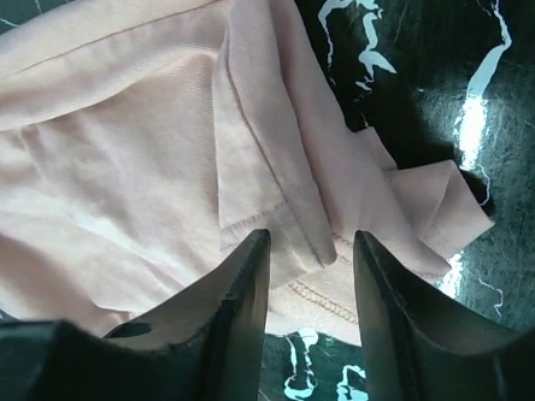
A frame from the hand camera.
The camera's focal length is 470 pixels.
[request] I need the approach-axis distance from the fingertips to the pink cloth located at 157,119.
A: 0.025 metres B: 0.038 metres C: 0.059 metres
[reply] C: 0.059 metres
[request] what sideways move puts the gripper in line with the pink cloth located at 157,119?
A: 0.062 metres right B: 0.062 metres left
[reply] B: 0.062 metres left
